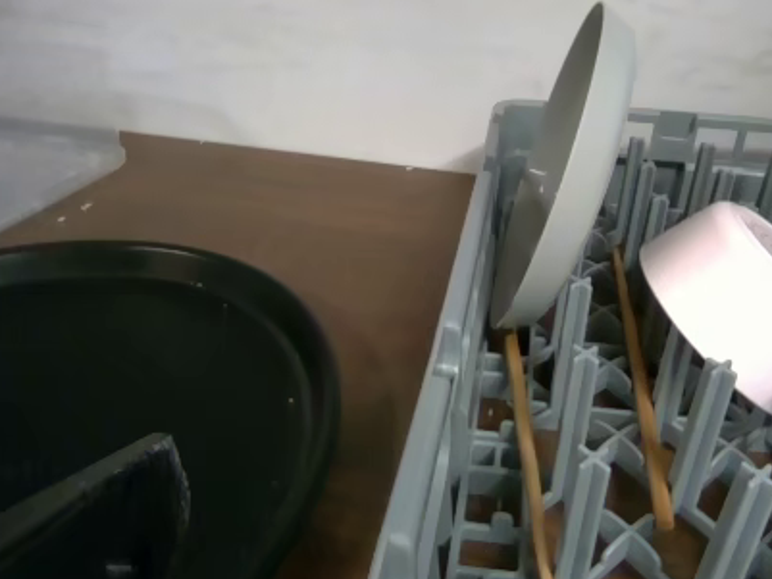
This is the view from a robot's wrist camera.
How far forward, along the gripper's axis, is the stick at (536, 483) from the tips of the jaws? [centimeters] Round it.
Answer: 13
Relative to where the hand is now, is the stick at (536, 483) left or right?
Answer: right
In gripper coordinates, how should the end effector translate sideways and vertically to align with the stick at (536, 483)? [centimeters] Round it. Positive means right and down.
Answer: [2, 14]
